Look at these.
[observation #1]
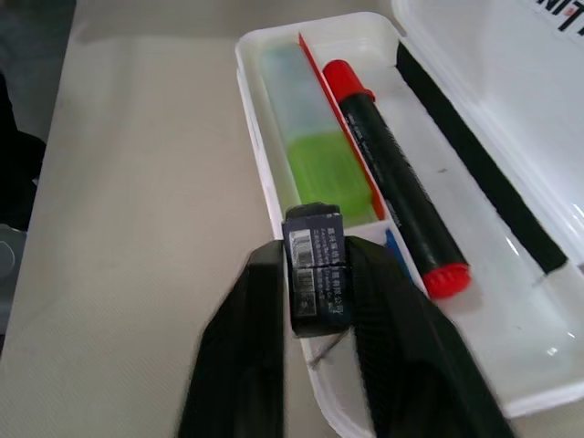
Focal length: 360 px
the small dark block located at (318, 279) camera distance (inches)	3.5
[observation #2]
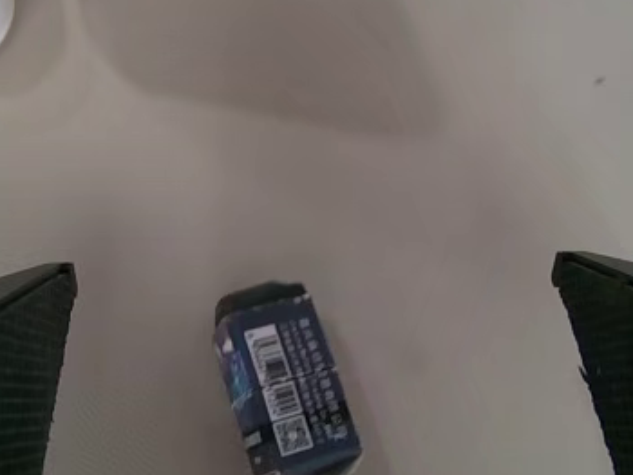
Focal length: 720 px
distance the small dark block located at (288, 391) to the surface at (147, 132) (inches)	2.5
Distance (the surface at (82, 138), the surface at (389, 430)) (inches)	3.4
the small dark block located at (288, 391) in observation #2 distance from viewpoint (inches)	4.8
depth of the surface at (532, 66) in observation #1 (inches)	5.3
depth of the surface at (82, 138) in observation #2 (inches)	5.8
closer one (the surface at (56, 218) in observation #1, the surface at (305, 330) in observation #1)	surface at (305, 330) in observation #1
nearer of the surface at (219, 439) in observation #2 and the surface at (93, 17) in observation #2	surface at (219, 439) in observation #2
